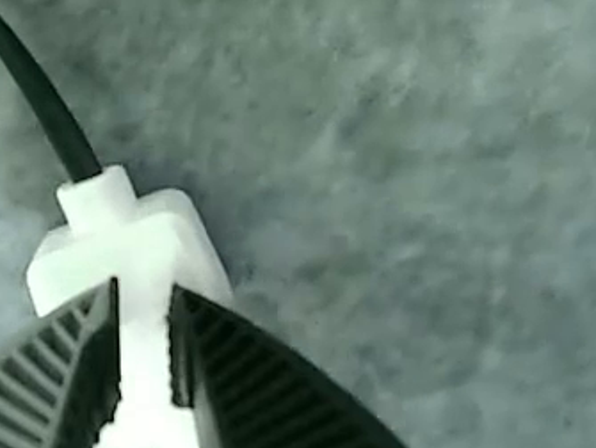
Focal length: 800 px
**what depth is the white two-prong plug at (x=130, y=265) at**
Its depth is about 122 mm.

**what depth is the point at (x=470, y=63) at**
Its depth is about 131 mm.

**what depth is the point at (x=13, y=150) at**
Its depth is about 126 mm.

